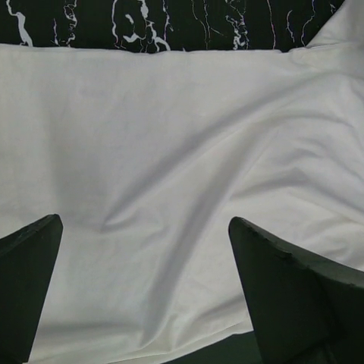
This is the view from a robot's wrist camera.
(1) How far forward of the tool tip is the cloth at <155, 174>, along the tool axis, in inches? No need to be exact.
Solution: about 5 in
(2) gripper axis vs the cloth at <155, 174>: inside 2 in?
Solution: no
